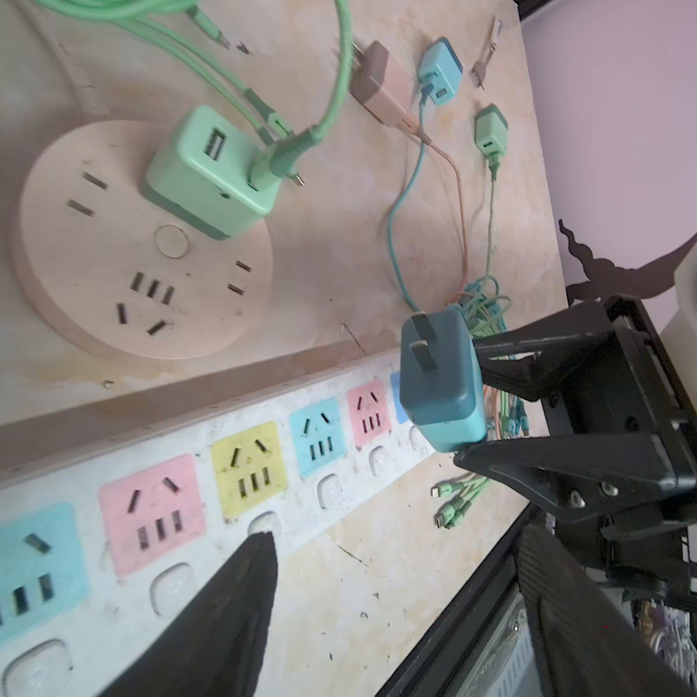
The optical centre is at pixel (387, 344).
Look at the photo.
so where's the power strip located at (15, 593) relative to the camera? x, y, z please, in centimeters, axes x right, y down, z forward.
[-12.3, 7.9, 12.6]
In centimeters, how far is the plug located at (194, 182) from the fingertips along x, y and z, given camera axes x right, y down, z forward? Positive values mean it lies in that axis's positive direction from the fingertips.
[-7.7, -10.5, 5.6]
